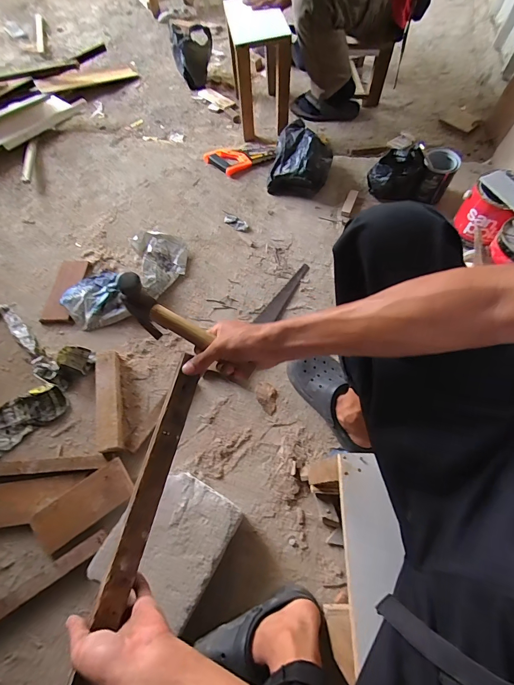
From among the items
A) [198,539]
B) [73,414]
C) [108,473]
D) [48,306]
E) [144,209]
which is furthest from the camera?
[144,209]

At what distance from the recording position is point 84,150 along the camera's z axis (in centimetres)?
121.2

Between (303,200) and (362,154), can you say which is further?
(362,154)

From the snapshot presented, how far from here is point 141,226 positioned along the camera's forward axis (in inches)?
41.42

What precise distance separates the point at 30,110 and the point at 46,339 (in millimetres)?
959

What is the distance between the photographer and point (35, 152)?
3.841ft

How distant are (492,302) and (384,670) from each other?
379 mm

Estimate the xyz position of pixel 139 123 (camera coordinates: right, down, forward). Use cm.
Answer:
(-45.5, -84.6, 131.5)

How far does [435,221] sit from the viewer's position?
0.41 m

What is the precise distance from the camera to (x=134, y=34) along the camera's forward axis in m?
1.54

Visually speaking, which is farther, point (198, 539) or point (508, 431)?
point (198, 539)

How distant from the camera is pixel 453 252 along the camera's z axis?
408 mm

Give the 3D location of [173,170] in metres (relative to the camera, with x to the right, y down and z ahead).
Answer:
(-0.282, -0.582, 1.156)

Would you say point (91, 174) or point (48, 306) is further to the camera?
point (91, 174)

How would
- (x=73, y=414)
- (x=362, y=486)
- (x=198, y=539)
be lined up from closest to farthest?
(x=362, y=486) → (x=198, y=539) → (x=73, y=414)

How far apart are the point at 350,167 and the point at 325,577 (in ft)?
3.92

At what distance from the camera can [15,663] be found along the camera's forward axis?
616mm

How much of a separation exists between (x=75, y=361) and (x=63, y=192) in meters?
0.66

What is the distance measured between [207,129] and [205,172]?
0.887 ft

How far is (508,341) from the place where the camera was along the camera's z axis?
13.05 inches

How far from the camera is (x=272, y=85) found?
126.3 cm

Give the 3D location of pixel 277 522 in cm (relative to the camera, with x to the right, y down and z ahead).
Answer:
(4.3, 36.9, 70.0)

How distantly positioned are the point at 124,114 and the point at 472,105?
4.671ft
